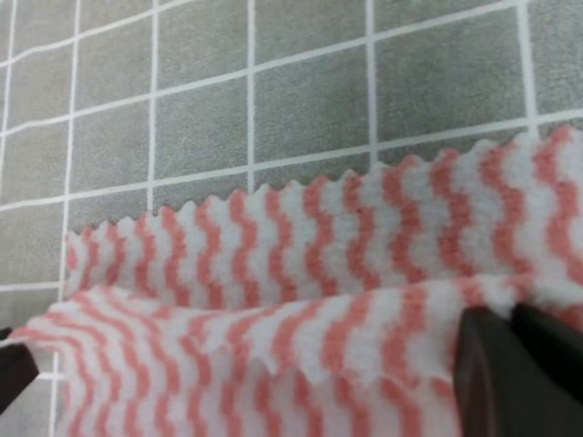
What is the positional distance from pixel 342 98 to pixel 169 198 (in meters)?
0.079

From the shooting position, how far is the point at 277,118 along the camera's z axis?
7.95 inches

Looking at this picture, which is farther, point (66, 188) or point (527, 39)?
point (66, 188)

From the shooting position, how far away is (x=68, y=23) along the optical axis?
0.862 feet

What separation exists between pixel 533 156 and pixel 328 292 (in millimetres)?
74

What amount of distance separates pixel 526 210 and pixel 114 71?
0.587 ft

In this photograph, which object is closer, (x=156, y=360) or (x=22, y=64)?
(x=156, y=360)

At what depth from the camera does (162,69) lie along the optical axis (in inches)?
9.11

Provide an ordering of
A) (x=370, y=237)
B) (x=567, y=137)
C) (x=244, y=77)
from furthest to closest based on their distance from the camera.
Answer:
1. (x=244, y=77)
2. (x=370, y=237)
3. (x=567, y=137)

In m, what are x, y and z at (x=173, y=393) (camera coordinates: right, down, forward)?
(-0.035, 0.052, 0.180)

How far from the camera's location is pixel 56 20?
0.876 feet

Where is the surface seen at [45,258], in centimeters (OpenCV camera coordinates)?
(-10.5, 1.1, 24.7)

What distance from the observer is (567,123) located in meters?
0.157

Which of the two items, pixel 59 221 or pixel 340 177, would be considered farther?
pixel 59 221

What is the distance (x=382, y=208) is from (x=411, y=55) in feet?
0.168

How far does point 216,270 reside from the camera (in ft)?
0.664

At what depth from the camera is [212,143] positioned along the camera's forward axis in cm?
21.4

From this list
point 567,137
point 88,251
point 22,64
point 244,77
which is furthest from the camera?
point 22,64

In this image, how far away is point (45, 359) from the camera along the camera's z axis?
0.775 feet

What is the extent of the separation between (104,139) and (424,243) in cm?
14.6

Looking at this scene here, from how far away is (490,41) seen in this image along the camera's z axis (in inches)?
6.72

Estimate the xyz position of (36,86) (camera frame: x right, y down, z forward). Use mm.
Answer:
(-117, -70, 267)
